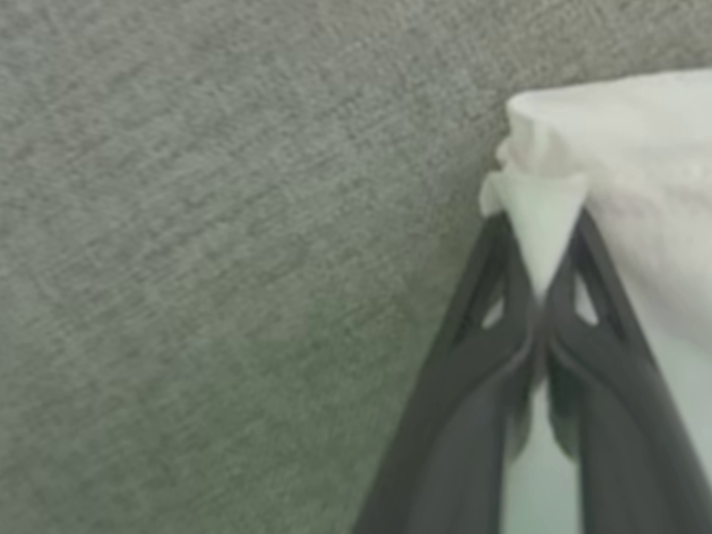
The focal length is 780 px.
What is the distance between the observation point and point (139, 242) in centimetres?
10.0

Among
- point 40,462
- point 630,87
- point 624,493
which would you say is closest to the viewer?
point 624,493

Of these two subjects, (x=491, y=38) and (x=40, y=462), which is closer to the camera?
(x=491, y=38)

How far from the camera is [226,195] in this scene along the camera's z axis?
97 millimetres

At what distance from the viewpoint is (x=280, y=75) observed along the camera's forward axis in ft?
0.305

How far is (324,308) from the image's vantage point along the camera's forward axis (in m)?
0.097

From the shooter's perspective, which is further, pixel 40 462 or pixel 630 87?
pixel 40 462

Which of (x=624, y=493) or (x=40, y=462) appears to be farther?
(x=40, y=462)

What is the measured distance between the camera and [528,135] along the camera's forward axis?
0.289ft

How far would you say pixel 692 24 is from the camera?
0.082m

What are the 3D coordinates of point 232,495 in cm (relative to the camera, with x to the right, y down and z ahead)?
(-1.5, 2.8, 10.5)

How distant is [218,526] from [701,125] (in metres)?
0.078

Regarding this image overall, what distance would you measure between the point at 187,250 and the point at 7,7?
37mm

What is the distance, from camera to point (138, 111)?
3.82 inches

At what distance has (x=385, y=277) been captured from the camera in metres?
0.095

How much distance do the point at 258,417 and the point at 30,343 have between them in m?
0.030

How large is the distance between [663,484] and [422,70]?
5.2 centimetres

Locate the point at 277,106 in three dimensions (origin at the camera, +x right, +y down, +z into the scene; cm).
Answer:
(-0.9, -1.9, 9.4)

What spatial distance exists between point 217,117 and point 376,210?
2.2cm

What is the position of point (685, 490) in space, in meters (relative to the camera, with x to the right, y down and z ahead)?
(0.027, 0.019, 0.063)

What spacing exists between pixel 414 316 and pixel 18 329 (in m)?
0.049

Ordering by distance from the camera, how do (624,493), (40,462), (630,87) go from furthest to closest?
(40,462) > (630,87) > (624,493)

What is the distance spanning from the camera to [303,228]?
96 mm
